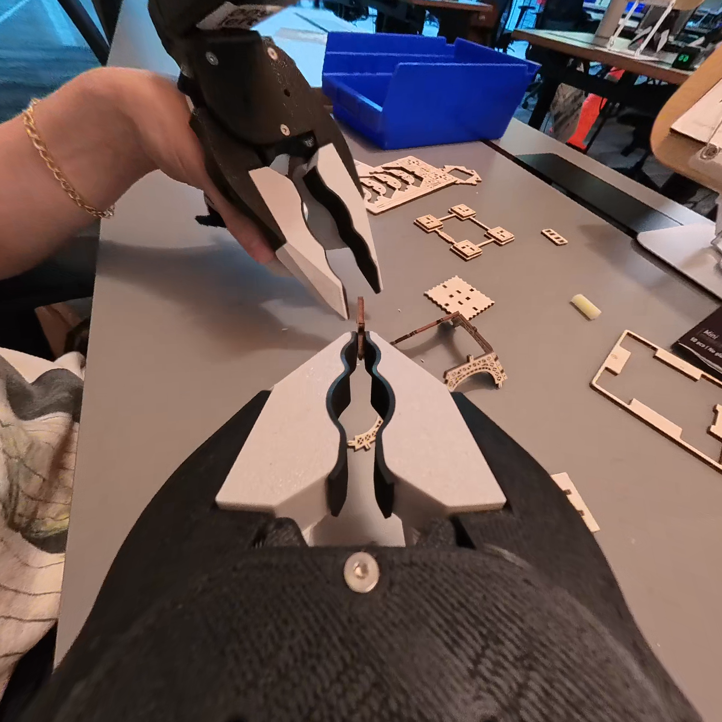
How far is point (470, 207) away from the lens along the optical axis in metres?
0.388

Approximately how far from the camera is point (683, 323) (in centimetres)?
28.8

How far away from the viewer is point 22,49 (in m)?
3.041

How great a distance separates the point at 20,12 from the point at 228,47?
6.081m

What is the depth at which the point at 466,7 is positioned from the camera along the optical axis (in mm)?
2325

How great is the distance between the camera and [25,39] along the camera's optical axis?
3.216 metres

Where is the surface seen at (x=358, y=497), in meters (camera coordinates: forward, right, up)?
(0.168, -0.001, -0.076)

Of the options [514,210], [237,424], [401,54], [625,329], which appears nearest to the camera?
[237,424]

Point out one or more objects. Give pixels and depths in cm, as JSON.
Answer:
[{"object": "thin wooden strip", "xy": [360, 320], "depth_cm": 16.2}]

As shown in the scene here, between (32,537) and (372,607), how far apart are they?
20.1cm

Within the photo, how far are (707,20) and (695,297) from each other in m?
2.846

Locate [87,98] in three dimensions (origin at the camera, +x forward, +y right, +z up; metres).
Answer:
(0.178, -0.161, 0.155)

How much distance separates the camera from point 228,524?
60 mm

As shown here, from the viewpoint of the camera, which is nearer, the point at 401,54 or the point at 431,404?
the point at 431,404

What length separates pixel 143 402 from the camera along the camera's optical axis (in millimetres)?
188

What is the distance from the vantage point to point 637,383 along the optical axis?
0.780ft

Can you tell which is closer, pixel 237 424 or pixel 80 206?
pixel 237 424

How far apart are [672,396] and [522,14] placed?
5752 mm
